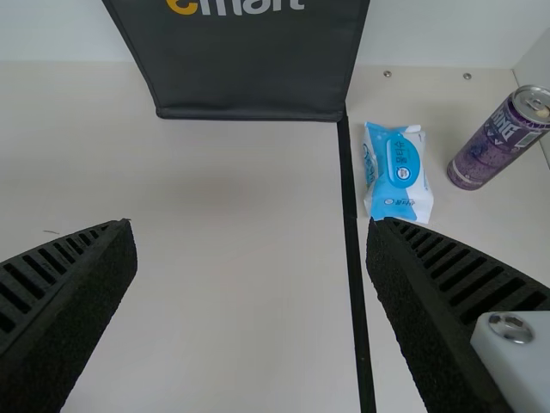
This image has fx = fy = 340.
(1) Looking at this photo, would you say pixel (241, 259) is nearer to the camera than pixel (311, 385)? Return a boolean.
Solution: false
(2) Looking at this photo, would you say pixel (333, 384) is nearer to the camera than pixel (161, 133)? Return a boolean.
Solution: true
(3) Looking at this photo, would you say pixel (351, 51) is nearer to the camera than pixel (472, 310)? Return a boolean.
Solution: false
